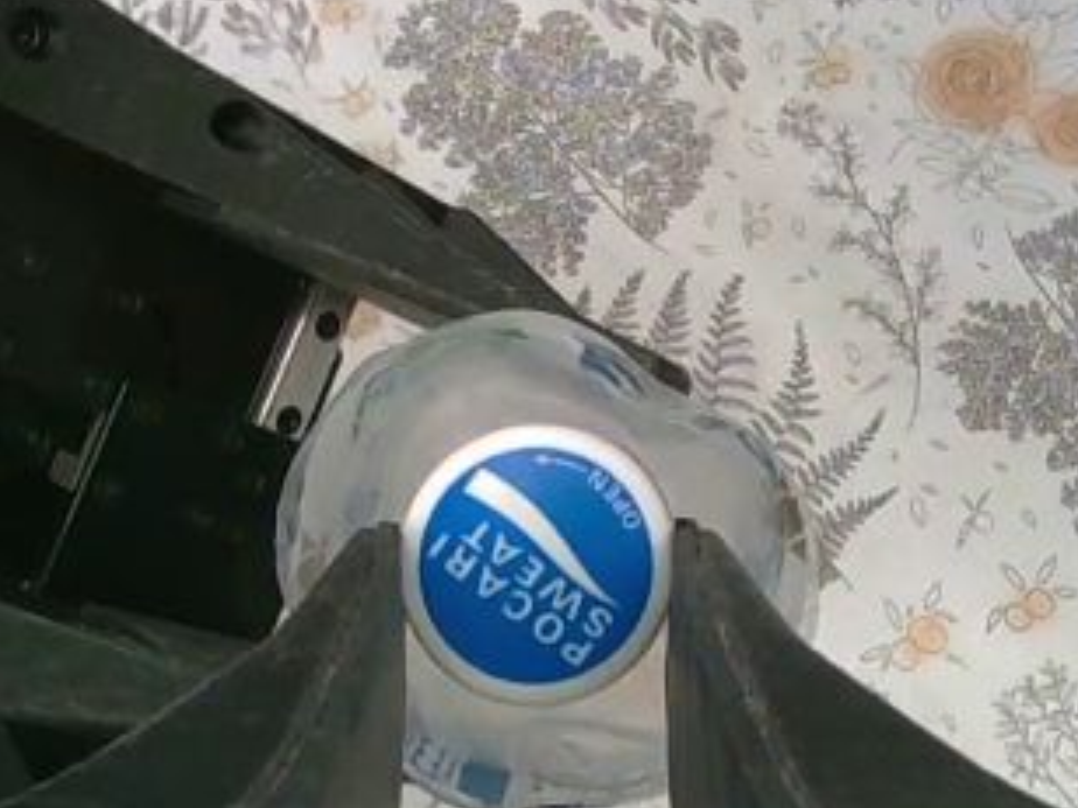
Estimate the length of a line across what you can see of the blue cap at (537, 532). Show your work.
Actual size ≈ 2.8 cm
Opposite edges: (537, 428), (537, 701)
Size in the image = 701 - 428 = 273 px
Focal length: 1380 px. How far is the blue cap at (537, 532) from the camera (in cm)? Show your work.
Distance = focal length · actual size / size in the image = 1380 · 2.8 / 273 = 14.2 cm
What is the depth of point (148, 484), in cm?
24.3
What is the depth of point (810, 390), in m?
0.483
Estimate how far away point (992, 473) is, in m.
0.458
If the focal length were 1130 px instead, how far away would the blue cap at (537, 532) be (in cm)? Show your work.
Distance = focal length · actual size / size in the image = 1130 · 2.8 / 273 = 11.6 cm
